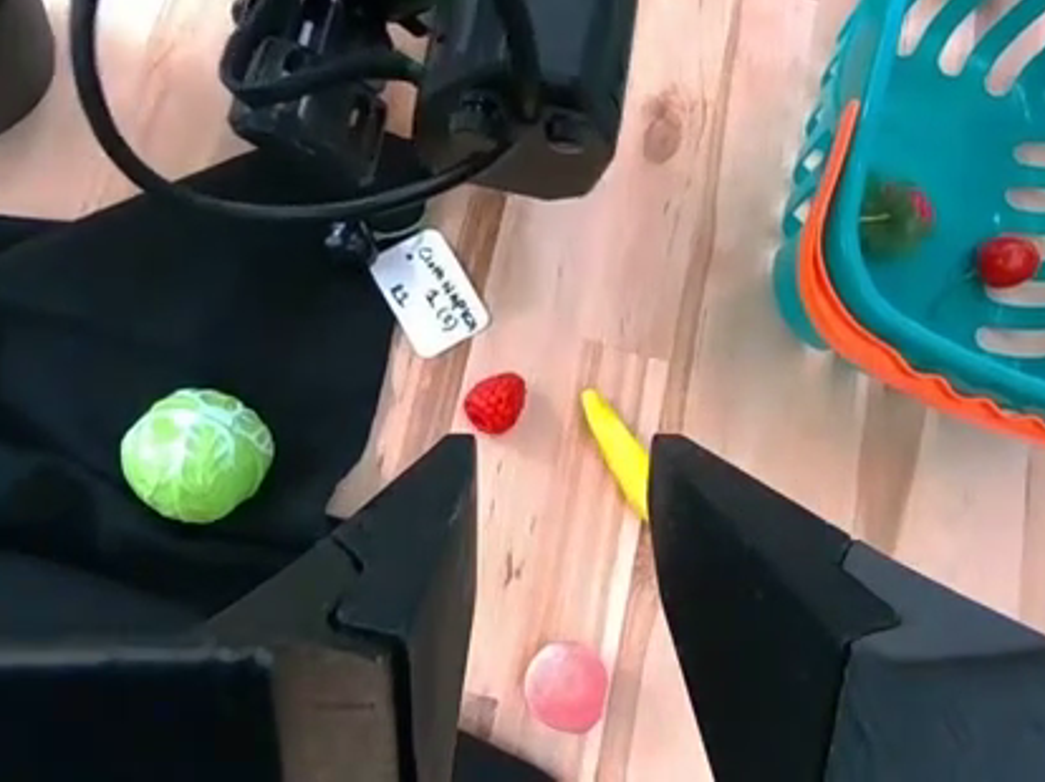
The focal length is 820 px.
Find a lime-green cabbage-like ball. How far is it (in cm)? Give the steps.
Pixel: (198, 452)
Opposite edges: (148, 505), (246, 407)
Span in pixels = √((246 - 148)² + (505 - 407)²) = 139 px
Actual span ≈ 4.8 cm
Distance from the camera = focal length · actual span / span in pixels = 820 · 4.8 / 139 = 28.3 cm
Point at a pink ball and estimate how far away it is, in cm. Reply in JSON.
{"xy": [566, 682], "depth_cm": 31.6}
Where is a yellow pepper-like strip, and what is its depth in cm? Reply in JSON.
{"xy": [617, 450], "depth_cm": 34.4}
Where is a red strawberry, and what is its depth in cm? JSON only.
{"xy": [495, 399], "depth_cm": 33.7}
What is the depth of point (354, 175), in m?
0.298
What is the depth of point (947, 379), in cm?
29.2
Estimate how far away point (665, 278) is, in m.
0.378
